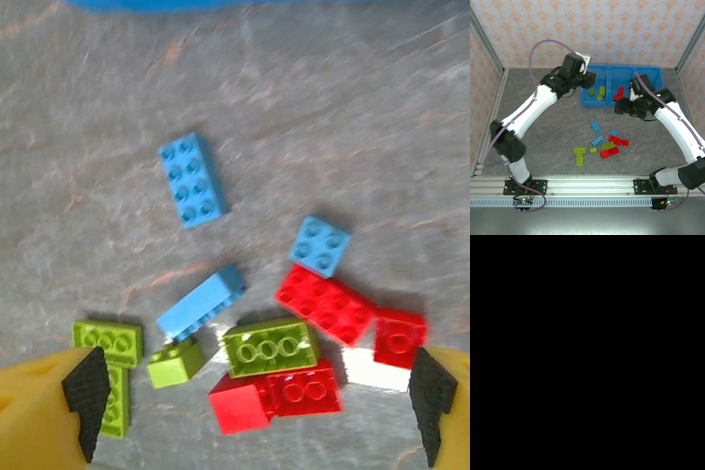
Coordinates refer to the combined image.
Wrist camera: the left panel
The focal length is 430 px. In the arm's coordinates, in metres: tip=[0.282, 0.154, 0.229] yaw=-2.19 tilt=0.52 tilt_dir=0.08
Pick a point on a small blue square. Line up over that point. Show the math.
Small blue square: pixel (319, 246)
Going straight down, the gripper lands at: (363, 238)
Offset right in the picture ≈ -0.027 m
Offset up in the picture ≈ -0.004 m
Picture right, in the arm's axes = (cos(yaw), sin(yaw)) = (cos(-2.19), sin(-2.19)) = (-0.580, -0.814)
Picture up, in the arm's axes = (-sin(yaw), cos(yaw)) = (0.814, -0.580)
Move = offset right × picture right + offset up × picture up = -0.027 × (-0.580, -0.814) + (-0.004) × (0.814, -0.580) = (0.012, 0.024) m
Goal = tip + move = (0.282, 0.154) + (0.012, 0.024) = (0.294, 0.178) m
Distance to move = √(0.012² + 0.024²) = 0.027 m
Lined up before moving (within 0.02 m)? 0.027 ≥ 0.02, so no
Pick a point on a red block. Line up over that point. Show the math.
Red block: pixel (327, 303)
Going straight down, the gripper lands at: (363, 238)
Offset right in the picture ≈ -0.021 m
Offset up in the picture ≈ -0.043 m
Picture right, in the arm's axes = (cos(yaw), sin(yaw)) = (cos(-2.19), sin(-2.19)) = (-0.580, -0.814)
Picture up, in the arm's axes = (-sin(yaw), cos(yaw)) = (0.814, -0.580)
Move = offset right × picture right + offset up × picture up = -0.021 × (-0.580, -0.814) + (-0.043) × (0.814, -0.580) = (-0.023, 0.042) m
Goal = tip + move = (0.282, 0.154) + (-0.023, 0.042) = (0.259, 0.196) m
Distance to move = √((-0.023)² + 0.042²) = 0.048 m
Lined up before moving (within 0.02 m)? 0.048 ≥ 0.02, so no
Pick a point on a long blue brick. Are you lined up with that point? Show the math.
Long blue brick: pixel (192, 179)
Going straight down, the gripper lands at: (363, 238)
Offset right in the picture ≈ -0.119 m
Offset up in the picture ≈ 0.040 m
Picture right, in the arm's axes = (cos(yaw), sin(yaw)) = (cos(-2.19), sin(-2.19)) = (-0.580, -0.814)
Picture up, in the arm's axes = (-sin(yaw), cos(yaw)) = (0.814, -0.580)
Move = offset right × picture right + offset up × picture up = -0.119 × (-0.580, -0.814) + 0.040 × (0.814, -0.580) = (0.102, 0.074) m
Goal = tip + move = (0.282, 0.154) + (0.102, 0.074) = (0.384, 0.228) m
Distance to move = √(0.102² + 0.074²) = 0.126 m
Lined up (within 0.02 m)? 0.126 ≥ 0.02, so no
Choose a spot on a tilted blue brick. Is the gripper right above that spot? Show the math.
Tilted blue brick: pixel (200, 301)
Going straight down, the gripper lands at: (363, 238)
Offset right in the picture ≈ -0.110 m
Offset up in the picture ≈ -0.046 m
Picture right, in the arm's axes = (cos(yaw), sin(yaw)) = (cos(-2.19), sin(-2.19)) = (-0.580, -0.814)
Picture up, in the arm's axes = (-sin(yaw), cos(yaw)) = (0.814, -0.580)
Move = offset right × picture right + offset up × picture up = -0.110 × (-0.580, -0.814) + (-0.046) × (0.814, -0.580) = (0.026, 0.116) m
Goal = tip + move = (0.282, 0.154) + (0.026, 0.116) = (0.308, 0.270) m
Distance to move = √(0.026² + 0.116²) = 0.119 m
Lined up (within 0.02 m)? 0.119 ≥ 0.02, so no
